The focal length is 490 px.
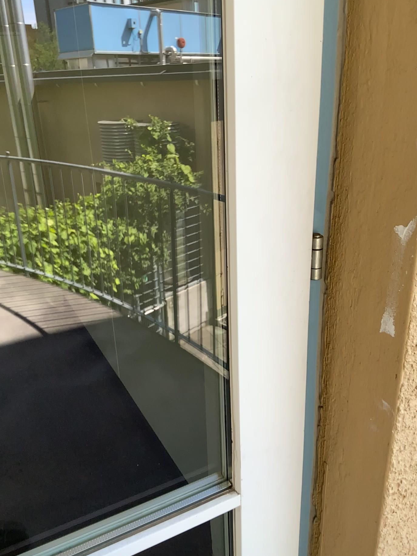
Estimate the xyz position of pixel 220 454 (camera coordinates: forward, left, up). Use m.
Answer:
(1.30, -0.03, -0.47)

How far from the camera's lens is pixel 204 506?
79 cm

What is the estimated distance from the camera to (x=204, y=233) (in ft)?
3.84

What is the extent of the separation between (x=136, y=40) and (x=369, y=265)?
1.21 m

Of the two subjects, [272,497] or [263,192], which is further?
[272,497]

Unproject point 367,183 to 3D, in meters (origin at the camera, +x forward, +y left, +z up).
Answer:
(0.63, -0.21, 0.12)

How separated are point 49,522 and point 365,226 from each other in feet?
5.86

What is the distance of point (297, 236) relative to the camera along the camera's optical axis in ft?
2.23

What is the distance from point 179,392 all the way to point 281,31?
1.50m

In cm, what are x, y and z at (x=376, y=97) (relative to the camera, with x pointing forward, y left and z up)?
(59, -20, 22)

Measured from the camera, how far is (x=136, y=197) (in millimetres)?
1807

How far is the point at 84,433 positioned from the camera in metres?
2.33

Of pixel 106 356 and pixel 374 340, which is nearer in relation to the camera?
pixel 374 340

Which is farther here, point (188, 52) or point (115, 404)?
point (115, 404)

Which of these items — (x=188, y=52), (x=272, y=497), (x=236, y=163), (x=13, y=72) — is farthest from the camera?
(x=13, y=72)

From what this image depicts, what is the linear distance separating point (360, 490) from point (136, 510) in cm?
36

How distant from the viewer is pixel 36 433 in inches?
92.0

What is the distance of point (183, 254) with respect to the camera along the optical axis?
1.58m

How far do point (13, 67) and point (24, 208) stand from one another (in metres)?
0.92

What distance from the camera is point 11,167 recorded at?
334 centimetres

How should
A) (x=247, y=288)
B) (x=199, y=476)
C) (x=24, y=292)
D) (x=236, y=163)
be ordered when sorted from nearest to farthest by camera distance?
1. (x=236, y=163)
2. (x=247, y=288)
3. (x=199, y=476)
4. (x=24, y=292)

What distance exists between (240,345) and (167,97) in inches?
39.5

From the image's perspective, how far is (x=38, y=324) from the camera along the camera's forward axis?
361 centimetres
